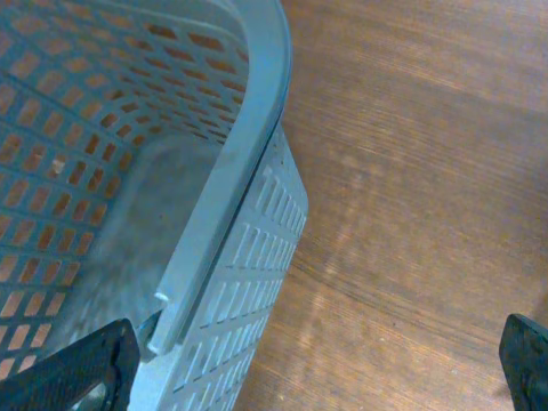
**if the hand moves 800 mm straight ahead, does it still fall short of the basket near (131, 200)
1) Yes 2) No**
2

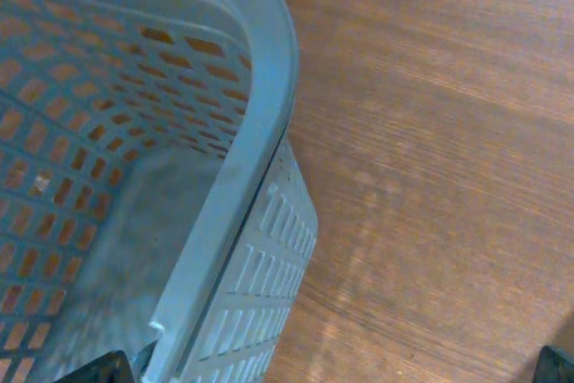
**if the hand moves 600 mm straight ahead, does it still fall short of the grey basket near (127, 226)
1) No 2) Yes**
1

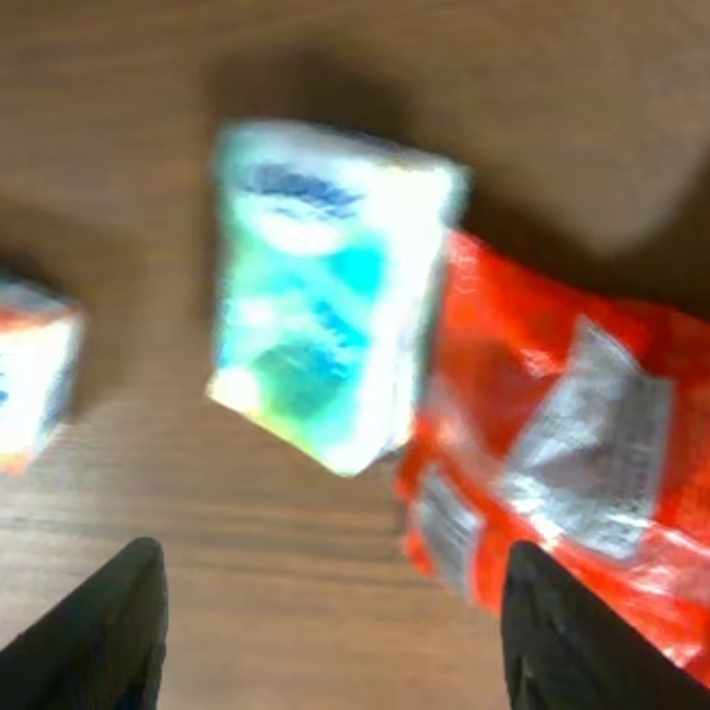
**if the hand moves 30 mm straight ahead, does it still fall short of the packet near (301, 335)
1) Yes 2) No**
1

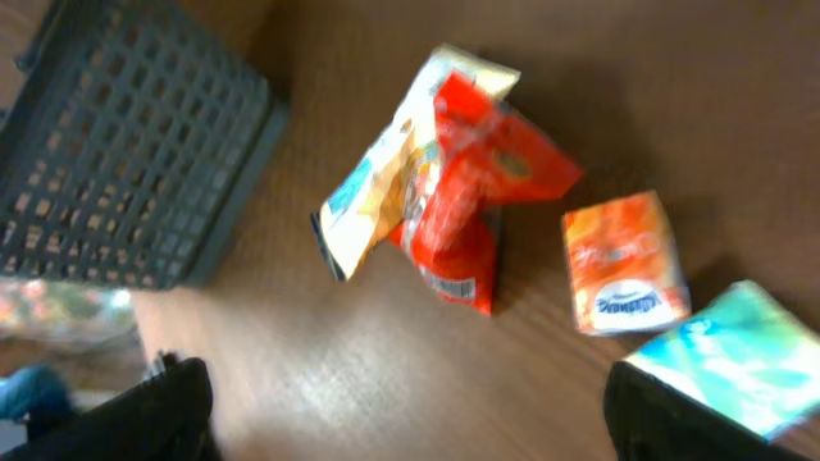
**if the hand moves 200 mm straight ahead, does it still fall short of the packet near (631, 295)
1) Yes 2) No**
2

